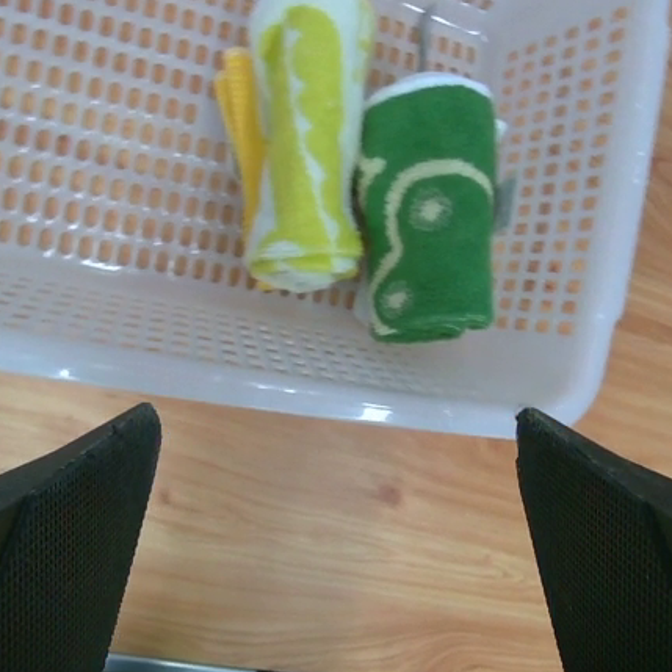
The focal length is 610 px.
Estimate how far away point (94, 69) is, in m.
0.304
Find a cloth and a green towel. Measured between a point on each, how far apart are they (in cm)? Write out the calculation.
Cloth: pixel (310, 27), depth ≈ 27.3 cm
Green towel: pixel (429, 151), depth ≈ 28.9 cm
Difference across the image ≈ 7.6 cm
Depth difference = 28.9 − 27.3 = 1.6 cm
Straight-line distance = √(difference across the image² + depth difference²) = √(7.6² + 1.6²) = 7.8 cm
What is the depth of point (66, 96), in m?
0.301
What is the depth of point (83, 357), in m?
0.218
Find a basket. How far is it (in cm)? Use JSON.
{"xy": [36, 199], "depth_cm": 30.2}
